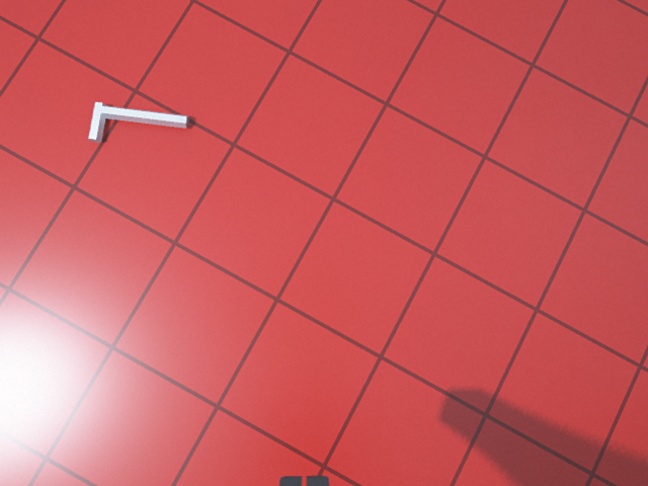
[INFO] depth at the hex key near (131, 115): 20 centimetres
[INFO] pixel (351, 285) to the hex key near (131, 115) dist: 10 centimetres
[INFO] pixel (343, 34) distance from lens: 21 centimetres
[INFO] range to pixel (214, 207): 20 centimetres
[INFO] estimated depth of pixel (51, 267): 19 centimetres
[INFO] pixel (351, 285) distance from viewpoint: 20 centimetres
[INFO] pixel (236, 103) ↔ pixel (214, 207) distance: 4 centimetres
